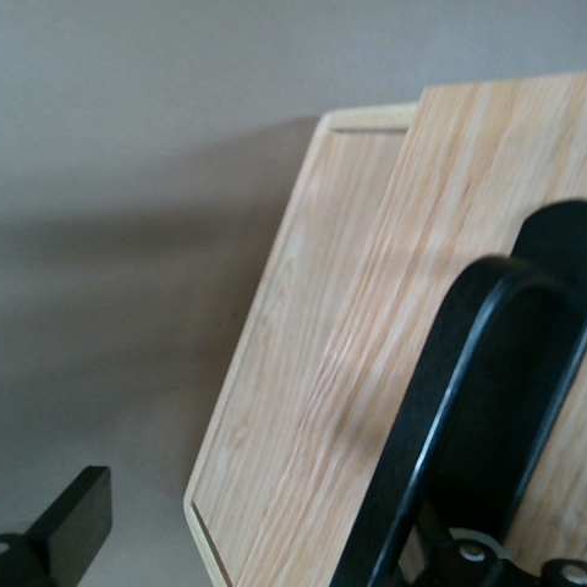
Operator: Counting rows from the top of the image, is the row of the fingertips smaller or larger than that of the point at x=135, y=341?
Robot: larger
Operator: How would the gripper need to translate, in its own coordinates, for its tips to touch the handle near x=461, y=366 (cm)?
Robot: 5.4 centimeters to the right; 4.5 centimeters up; 4.7 centimeters back
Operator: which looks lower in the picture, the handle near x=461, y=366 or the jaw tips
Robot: the jaw tips
